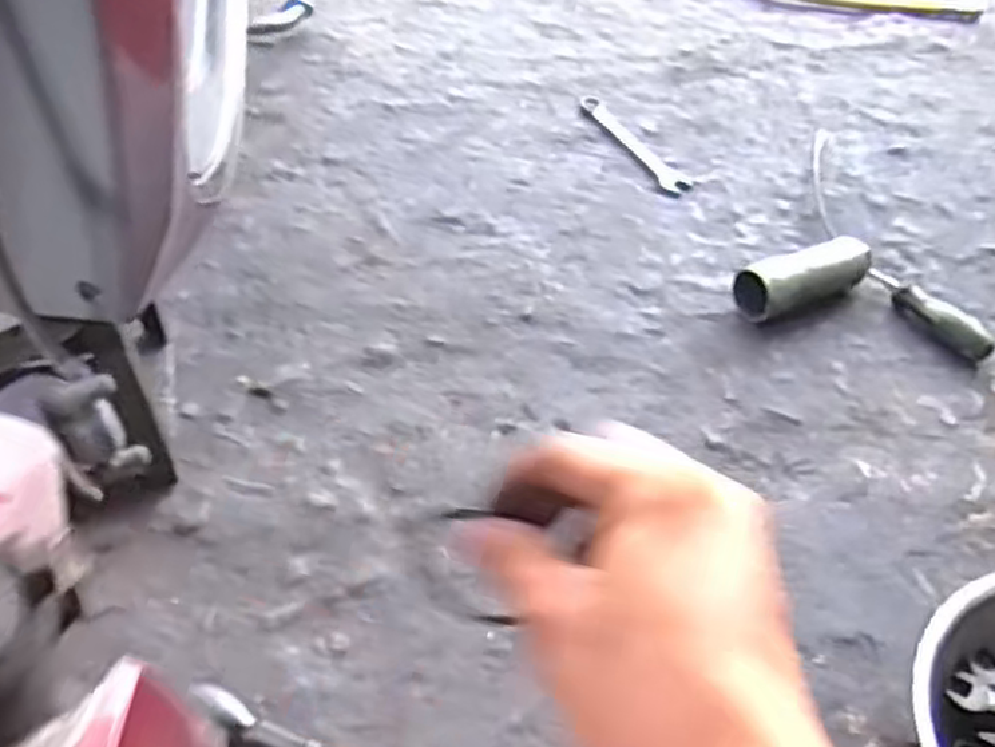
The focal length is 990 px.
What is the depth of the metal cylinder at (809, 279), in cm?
97.7
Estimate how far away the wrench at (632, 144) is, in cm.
116.2
